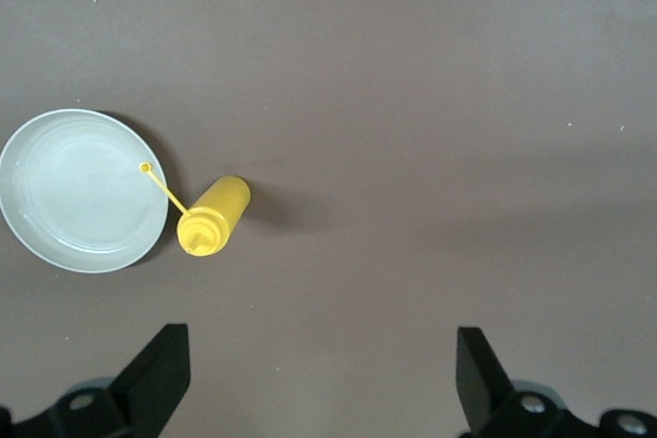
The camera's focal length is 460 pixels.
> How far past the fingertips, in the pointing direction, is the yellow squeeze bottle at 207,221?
25.1 centimetres.
